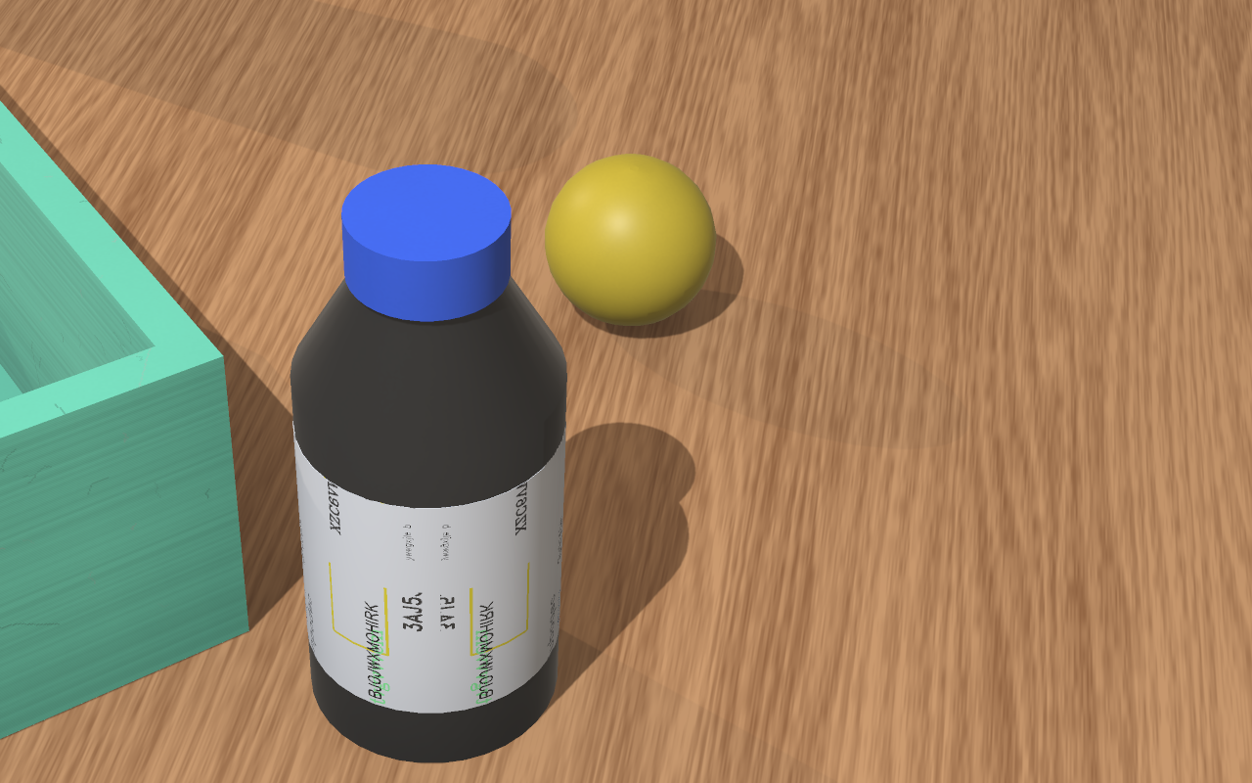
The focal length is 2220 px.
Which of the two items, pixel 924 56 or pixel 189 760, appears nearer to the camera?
pixel 189 760

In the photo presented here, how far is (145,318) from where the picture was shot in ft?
1.424

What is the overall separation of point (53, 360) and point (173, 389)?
8.1 cm

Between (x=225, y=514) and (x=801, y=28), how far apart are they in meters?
0.299

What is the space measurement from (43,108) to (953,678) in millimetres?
315

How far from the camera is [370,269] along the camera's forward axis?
0.387 metres

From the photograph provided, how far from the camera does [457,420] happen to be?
0.396 metres

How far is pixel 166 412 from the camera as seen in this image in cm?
42.6

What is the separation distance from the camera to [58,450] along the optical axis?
1.361 feet

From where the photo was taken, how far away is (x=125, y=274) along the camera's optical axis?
44.5 centimetres

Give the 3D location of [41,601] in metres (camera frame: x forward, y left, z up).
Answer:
(0.434, 0.114, -0.041)

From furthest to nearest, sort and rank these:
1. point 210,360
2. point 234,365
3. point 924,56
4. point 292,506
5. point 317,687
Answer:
point 924,56
point 234,365
point 292,506
point 317,687
point 210,360

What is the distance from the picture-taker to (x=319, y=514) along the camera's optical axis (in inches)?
16.42

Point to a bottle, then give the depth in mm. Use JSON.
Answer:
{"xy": [430, 476], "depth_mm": 399}

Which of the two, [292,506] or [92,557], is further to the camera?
[292,506]

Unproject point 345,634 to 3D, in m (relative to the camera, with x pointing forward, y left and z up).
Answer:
(0.432, 0.054, -0.047)

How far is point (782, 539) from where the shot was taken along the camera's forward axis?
50.3 cm

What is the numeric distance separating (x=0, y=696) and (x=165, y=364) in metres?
0.077
